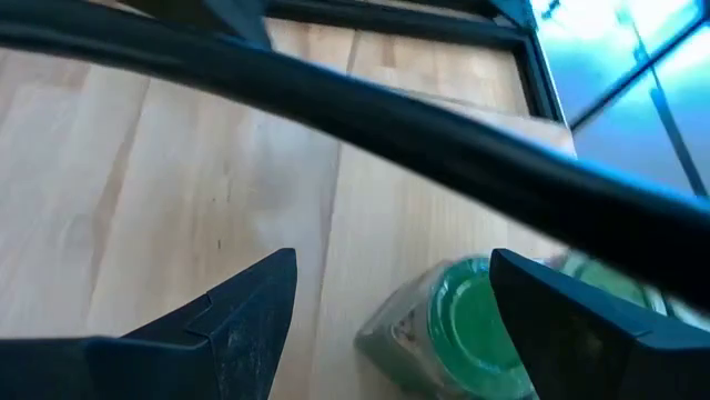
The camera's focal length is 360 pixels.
Do you think pixel (622, 152) or pixel (44, 378) is closer to the camera? -> Pixel (44, 378).
How far does the camera sit from pixel (173, 92) (cm)? Round it. Write numbers in words. -> Thirty centimetres.
How far is pixel (242, 205) from where the picture was taken (cm)? Round it. Write numbers in words. -> Twenty-seven centimetres.
I'm wondering how far pixel (44, 378) is from pixel (445, 93). I need it in cm. Round it. Write numbers in words. -> Thirty-seven centimetres.
